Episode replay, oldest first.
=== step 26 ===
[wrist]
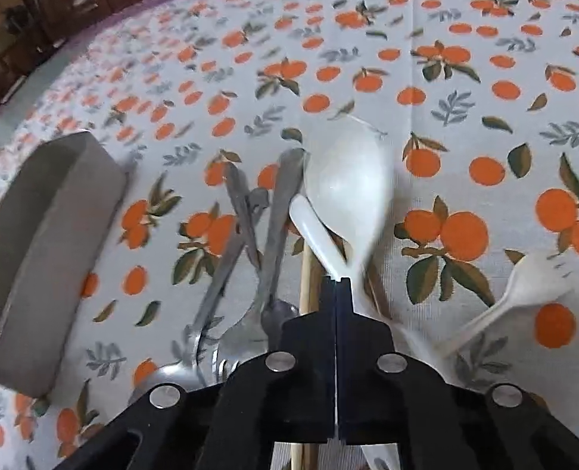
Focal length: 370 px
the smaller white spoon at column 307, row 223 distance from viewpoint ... 7.5 inches
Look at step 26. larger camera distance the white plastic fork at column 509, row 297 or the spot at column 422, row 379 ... the white plastic fork at column 509, row 297
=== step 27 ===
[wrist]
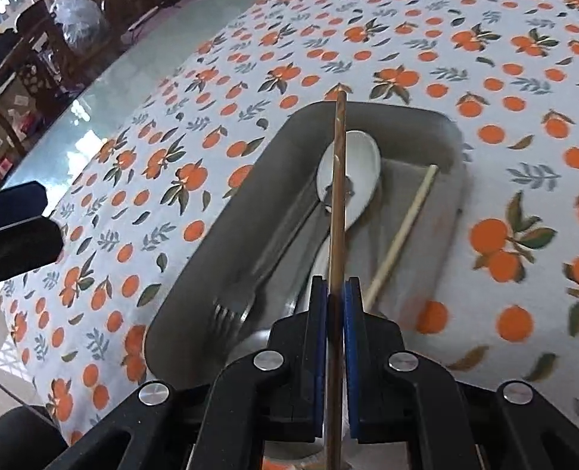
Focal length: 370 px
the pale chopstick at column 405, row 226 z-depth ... 8.7 inches
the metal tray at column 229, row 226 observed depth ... 8.9 inches
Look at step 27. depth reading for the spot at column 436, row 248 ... 8.3 inches
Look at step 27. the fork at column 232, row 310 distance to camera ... 9.0 inches
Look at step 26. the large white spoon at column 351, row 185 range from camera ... 7.0 inches
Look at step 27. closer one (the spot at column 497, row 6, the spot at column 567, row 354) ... the spot at column 567, row 354
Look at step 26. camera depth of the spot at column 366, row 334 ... 3.9 inches
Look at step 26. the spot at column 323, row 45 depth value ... 11.9 inches
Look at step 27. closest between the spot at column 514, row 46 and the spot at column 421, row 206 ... the spot at column 421, row 206
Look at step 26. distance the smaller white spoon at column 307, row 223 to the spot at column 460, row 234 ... 3.1 inches
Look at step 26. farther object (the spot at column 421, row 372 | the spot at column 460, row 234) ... the spot at column 460, row 234
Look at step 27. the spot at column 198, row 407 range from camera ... 3.0 inches
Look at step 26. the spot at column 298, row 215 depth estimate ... 7.7 inches
